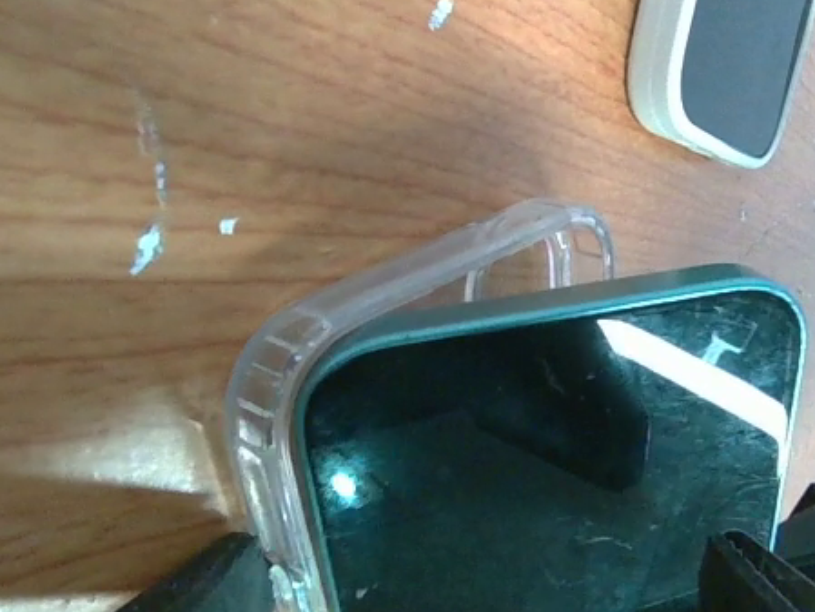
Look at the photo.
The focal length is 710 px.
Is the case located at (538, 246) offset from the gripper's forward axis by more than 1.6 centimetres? Yes
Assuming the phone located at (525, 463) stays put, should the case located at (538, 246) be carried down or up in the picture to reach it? Down
